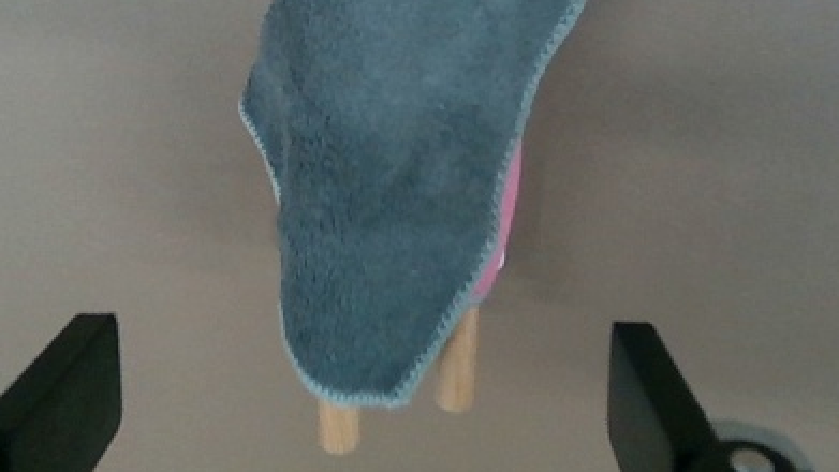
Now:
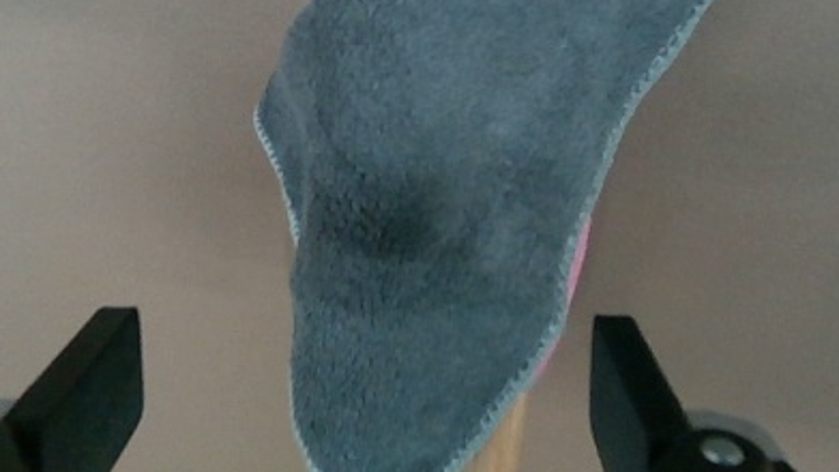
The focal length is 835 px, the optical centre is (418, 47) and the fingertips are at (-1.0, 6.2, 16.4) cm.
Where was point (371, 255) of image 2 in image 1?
[338, 182]
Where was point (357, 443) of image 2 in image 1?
[337, 346]
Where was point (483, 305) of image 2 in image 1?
[431, 224]
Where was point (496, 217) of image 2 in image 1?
[436, 152]
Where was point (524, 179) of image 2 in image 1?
[456, 121]
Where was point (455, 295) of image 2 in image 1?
[407, 215]
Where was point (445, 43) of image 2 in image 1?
[384, 11]
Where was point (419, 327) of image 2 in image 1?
[380, 242]
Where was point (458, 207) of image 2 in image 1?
[404, 142]
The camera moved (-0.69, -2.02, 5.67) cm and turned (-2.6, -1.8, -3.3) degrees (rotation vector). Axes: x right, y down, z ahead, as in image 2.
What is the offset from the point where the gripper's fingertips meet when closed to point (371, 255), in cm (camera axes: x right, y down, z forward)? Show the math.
In image 1: (338, 182)
Lens distortion: small
With the camera's turn undone = (338, 182) rotated by (2.6, 1.8, 3.3) degrees = (358, 139)
Shift in y = 139 - 255 = -116 px
Pixels from centre = 139 - 47 = 92 px
Depth = (focal length * move down - pixels from centre * move ahead) / shift = (835 * (-2.02) - 92 * 5.67) / (-116) = (-1686.7 - 521.64) / (-116) = -2208.34 / (-116) = 19.0 cm
Right of the camera = (x - centre x) * depth / focal length = (371 - 418) * 19.0 / 835 = -1.1 cm
Down from the camera = (y - centre y) * depth / focal length = (255 - 47) * 19.0 / 835 = 4.7 cm
From the fingertips = (right, down, depth) - fingertips = (-1.1, 4.7, 19.0) - (-1.0, 6.2, 16.4) = (-0.1, -1.5, 2.6) cm
Between the fingers? no
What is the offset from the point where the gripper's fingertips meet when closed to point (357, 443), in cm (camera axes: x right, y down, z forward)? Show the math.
In image 1: (337, 346)
Lens distortion: small
With the camera's turn undone = (337, 346) rotated by (2.6, 1.8, 3.3) degrees = (349, 299)
Shift in y = 299 - 443 = -144 px
Pixels from centre = 299 - 47 = 252 px
Depth = (focal length * move down - pixels from centre * move ahead) / shift = (835 * (-2.02) - 252 * 5.67) / (-144) = (-1686.7 - 1428.84) / (-144) = -3115.54 / (-144) = 21.6 cm
Right of the camera = (x - centre x) * depth / focal length = (357 - 418) * 21.6 / 835 = -1.6 cm
Down from the camera = (y - centre y) * depth / focal length = (443 - 47) * 21.6 / 835 = 10.2 cm
From the fingertips = (right, down, depth) - fingertips = (-1.6, 10.2, 21.6) - (-1.0, 6.2, 16.4) = (-0.6, 4.0, 5.2) cm
Between the fingers? no
